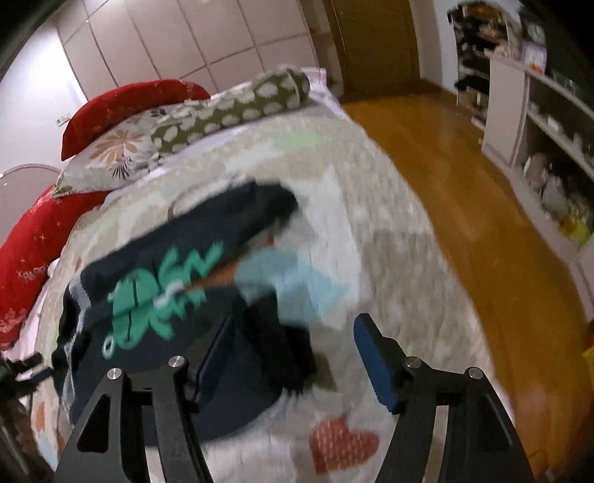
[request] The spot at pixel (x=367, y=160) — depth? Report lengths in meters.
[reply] Around 0.271 meters.
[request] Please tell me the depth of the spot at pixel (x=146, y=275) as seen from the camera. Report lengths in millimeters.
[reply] 217 millimeters from the camera.
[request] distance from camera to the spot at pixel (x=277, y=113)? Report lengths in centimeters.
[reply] The camera is 42.5 centimeters from the spot at pixel (x=277, y=113).
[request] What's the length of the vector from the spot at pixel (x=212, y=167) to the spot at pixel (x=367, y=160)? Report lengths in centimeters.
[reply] Looks like 25.2 centimeters.
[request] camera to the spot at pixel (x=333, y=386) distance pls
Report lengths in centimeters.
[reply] The depth is 13.2 centimeters.
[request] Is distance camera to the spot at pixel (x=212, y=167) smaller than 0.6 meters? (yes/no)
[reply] Yes.
